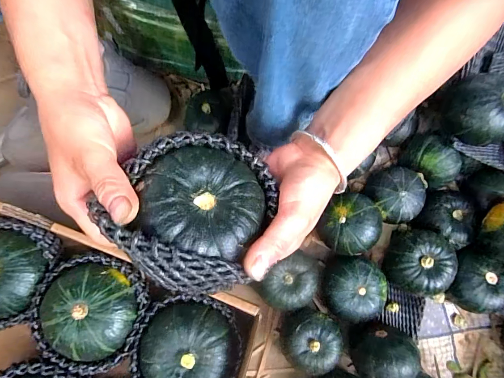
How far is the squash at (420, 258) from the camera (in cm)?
45.3
